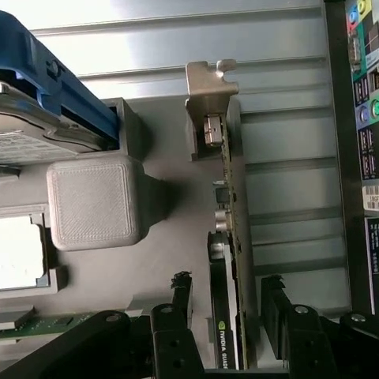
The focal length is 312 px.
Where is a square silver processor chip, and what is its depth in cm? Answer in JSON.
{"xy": [9, 253], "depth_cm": 21.6}
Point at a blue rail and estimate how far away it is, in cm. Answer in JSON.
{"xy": [76, 95], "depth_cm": 13.4}
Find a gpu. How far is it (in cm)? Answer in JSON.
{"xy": [234, 198], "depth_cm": 16.0}
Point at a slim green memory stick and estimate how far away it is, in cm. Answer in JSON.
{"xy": [46, 325], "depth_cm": 21.5}
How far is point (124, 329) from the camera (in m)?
0.096
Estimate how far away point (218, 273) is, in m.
0.161
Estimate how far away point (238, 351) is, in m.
0.161
